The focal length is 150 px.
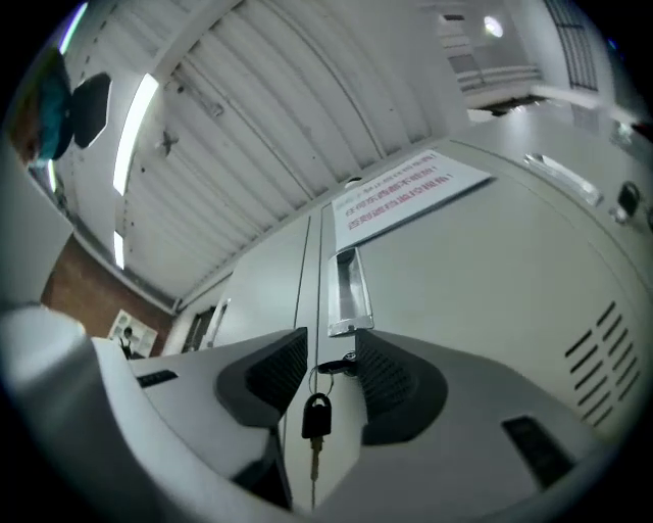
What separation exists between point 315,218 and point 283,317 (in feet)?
0.65

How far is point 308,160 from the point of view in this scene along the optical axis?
118.6 centimetres

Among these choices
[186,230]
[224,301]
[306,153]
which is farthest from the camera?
[186,230]

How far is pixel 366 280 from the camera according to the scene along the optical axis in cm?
14.7

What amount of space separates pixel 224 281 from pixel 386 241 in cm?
237.8

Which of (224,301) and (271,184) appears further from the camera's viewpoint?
(271,184)

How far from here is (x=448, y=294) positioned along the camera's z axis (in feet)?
0.32

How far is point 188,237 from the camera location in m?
1.67

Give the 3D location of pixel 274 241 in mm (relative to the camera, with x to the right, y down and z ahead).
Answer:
(-130, -35, 355)

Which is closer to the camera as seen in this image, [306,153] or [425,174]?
[425,174]

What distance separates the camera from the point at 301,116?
93.1 centimetres

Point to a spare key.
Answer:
(315, 417)

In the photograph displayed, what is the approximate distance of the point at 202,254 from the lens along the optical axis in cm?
191.3

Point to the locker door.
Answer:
(479, 266)

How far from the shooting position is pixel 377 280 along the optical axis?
14.1cm

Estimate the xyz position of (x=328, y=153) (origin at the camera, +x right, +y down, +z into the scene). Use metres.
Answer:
(-0.012, -0.854, 1.149)

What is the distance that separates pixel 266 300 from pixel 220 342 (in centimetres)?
13.2

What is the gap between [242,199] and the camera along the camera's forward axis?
1396 millimetres

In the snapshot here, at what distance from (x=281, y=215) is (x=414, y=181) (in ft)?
5.03
